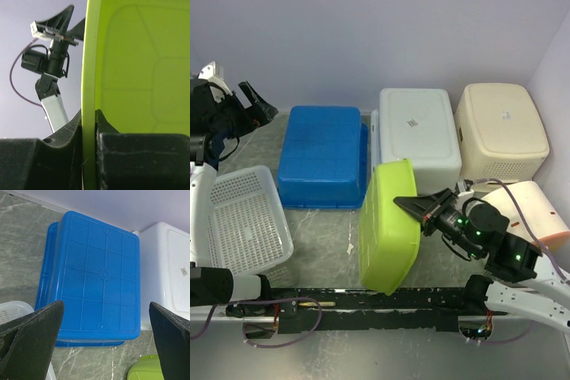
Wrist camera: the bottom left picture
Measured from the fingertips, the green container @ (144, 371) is 42 centimeters away.
